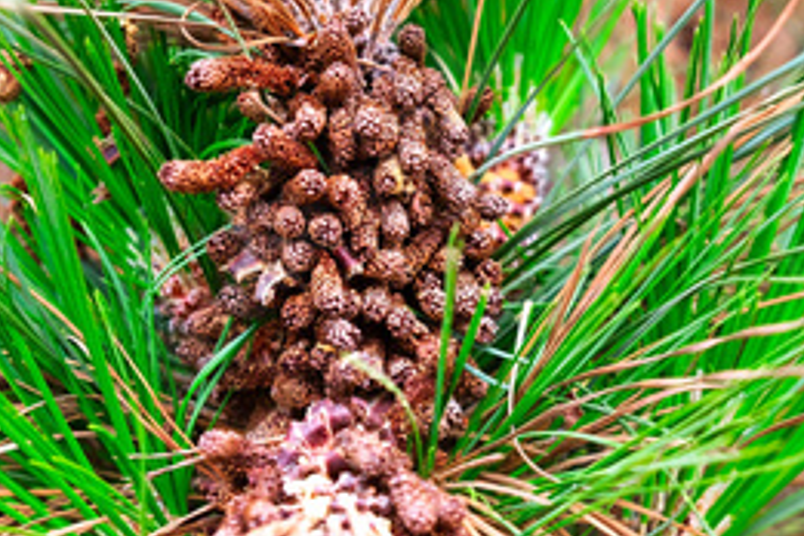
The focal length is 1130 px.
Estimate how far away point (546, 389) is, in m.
0.210
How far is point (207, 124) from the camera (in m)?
0.237
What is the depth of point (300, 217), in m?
0.203
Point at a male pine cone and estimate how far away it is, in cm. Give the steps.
Location: (340, 288)
Endpoints: (340, 503), (346, 16)
Apparent size = √((346 - 340)² + (503 - 16)²) = 487 px
True size ≈ 9.0 cm
Depth = focal length × true size / apparent size = 1130 × 9.0 / 487 = 20.9 cm
